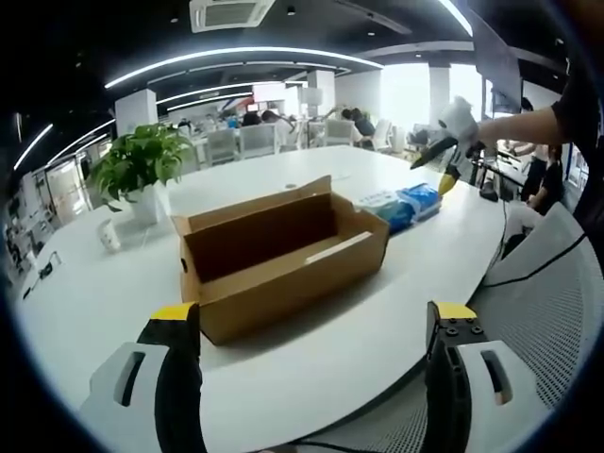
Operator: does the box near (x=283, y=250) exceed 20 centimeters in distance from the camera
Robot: yes
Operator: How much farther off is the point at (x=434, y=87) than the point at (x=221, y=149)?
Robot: approx. 67 centimeters
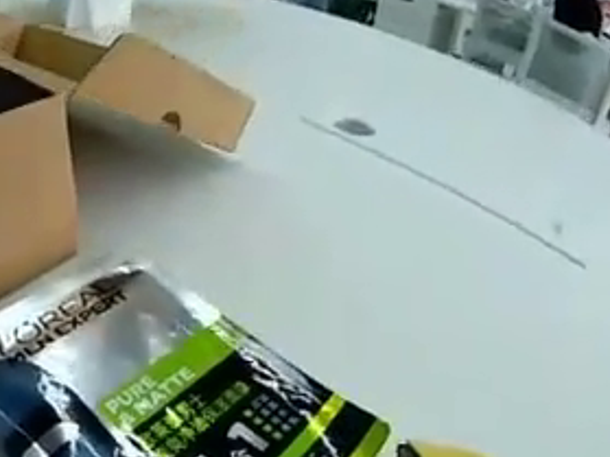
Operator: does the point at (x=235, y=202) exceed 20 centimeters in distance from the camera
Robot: yes
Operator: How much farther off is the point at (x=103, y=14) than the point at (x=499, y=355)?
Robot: approx. 35 centimeters
